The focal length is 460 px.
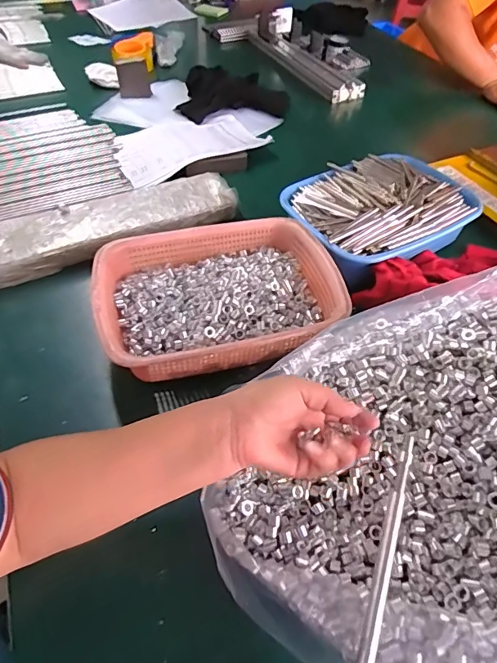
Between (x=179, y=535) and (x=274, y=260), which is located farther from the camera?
(x=274, y=260)

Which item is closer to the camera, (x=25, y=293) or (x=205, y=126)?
(x=25, y=293)

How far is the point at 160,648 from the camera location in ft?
1.26

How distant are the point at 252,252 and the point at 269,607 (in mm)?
440

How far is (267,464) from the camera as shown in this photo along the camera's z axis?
37.9 centimetres

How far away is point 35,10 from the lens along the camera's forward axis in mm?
1387

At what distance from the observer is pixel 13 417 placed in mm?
515

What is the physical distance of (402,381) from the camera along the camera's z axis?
1.503 feet

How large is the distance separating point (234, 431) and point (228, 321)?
0.20 m

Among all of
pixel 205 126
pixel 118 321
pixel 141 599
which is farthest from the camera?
pixel 205 126

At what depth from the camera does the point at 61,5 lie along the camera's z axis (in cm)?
143.2

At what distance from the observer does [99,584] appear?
41.6 cm

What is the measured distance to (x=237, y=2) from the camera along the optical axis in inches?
62.56

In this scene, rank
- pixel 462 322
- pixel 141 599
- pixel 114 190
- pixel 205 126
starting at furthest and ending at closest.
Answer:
pixel 205 126 → pixel 114 190 → pixel 462 322 → pixel 141 599

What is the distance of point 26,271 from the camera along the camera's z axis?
640 millimetres

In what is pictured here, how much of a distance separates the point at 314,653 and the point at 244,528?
10.7 centimetres

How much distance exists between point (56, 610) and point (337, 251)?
494mm

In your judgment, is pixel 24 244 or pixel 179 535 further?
pixel 24 244

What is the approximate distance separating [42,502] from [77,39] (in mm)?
1342

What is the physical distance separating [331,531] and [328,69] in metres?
1.05

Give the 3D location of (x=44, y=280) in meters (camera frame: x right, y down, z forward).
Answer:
(-0.290, -0.073, 0.659)

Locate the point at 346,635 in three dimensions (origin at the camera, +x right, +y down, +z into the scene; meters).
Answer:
(0.075, 0.232, 0.362)

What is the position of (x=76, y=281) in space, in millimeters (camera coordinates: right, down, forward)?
(-247, -73, 664)
